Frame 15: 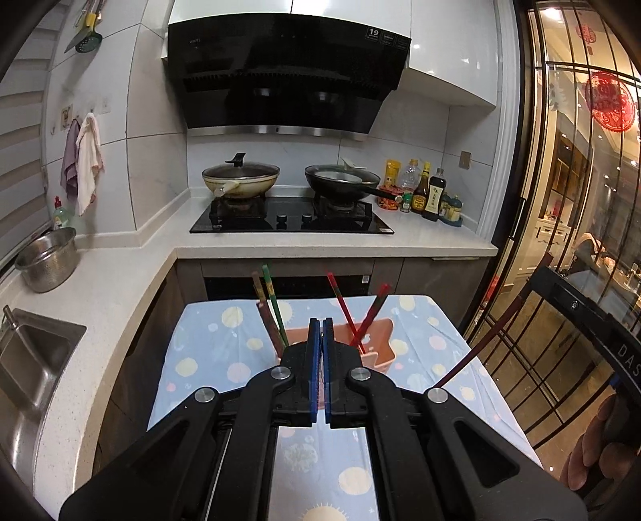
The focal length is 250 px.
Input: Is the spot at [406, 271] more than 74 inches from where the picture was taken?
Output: No.
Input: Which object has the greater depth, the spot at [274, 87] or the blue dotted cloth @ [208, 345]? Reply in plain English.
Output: The spot at [274, 87], by depth.
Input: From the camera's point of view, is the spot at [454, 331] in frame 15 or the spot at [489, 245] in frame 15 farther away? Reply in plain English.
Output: The spot at [489, 245] in frame 15 is further away.
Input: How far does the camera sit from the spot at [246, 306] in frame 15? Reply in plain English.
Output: I'd say 21.6 inches.
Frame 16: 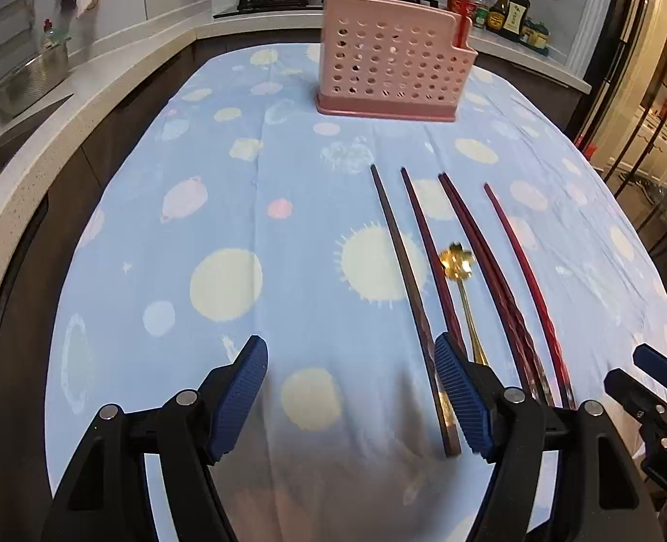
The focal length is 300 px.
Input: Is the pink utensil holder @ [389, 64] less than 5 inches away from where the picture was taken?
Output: No.
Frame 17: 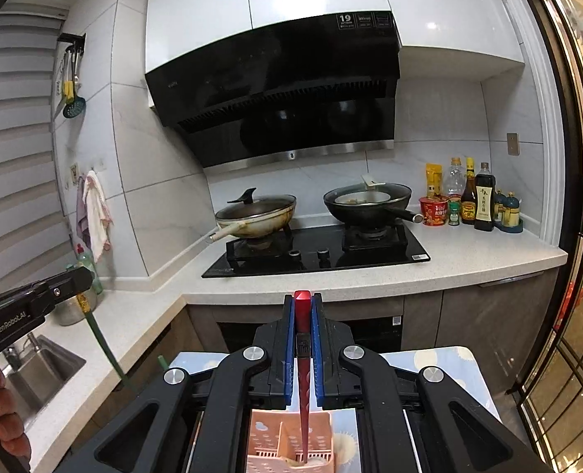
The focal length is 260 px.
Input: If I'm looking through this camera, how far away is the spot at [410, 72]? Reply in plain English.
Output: Maybe 33.2 inches.
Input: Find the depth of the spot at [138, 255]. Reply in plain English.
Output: Around 30.3 inches.
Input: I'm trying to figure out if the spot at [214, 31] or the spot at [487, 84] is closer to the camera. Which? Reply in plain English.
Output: The spot at [214, 31], by the look of it.
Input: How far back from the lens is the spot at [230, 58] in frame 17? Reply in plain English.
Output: It's 26.8 inches away.
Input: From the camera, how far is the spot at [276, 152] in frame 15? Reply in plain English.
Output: It's 44.8 inches away.
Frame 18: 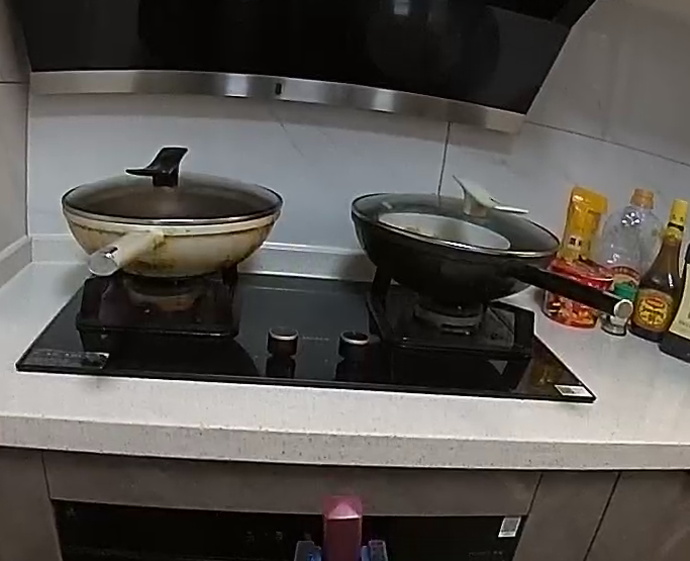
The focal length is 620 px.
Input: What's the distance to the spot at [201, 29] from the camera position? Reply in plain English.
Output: It's about 37.2 inches away.
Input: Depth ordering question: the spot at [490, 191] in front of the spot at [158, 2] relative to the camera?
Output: No.
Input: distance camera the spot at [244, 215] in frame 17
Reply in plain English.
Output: Looks like 34.8 inches.
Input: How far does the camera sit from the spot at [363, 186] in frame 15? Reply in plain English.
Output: 34.9 inches from the camera.
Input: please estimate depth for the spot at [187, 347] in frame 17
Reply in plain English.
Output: Estimated at 29.6 inches.
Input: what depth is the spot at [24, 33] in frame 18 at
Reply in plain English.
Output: The depth is 35.2 inches.
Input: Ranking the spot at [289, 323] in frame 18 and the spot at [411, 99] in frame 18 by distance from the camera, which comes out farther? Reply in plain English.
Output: Probably the spot at [411, 99] in frame 18.
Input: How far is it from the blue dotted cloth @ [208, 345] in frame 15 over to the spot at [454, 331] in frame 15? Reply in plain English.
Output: 23.4 inches
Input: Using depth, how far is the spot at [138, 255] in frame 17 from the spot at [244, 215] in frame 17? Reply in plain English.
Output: I get 15.9 inches.
